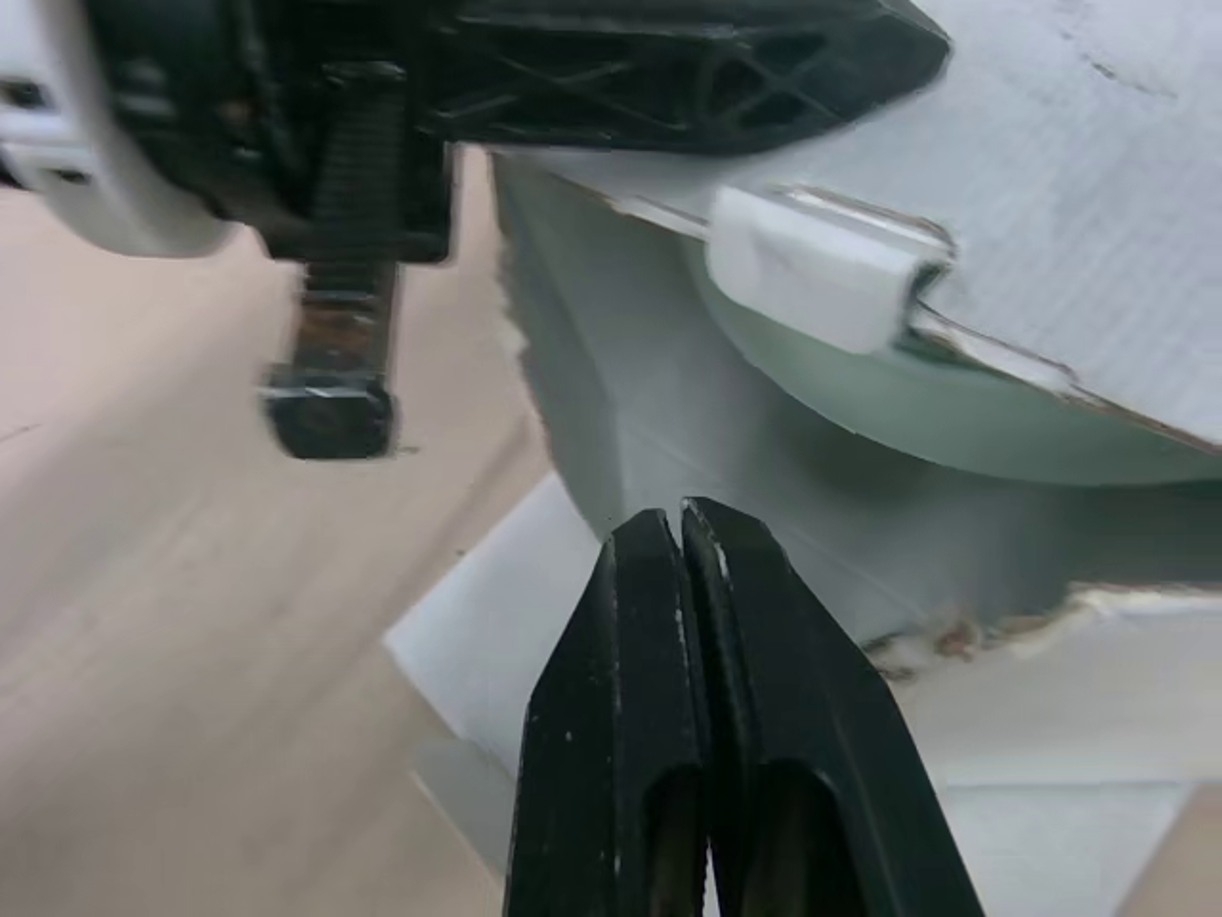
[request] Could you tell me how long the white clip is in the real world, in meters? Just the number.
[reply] 0.029
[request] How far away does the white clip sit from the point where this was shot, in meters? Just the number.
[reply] 0.098
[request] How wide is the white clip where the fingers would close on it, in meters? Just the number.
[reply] 0.019
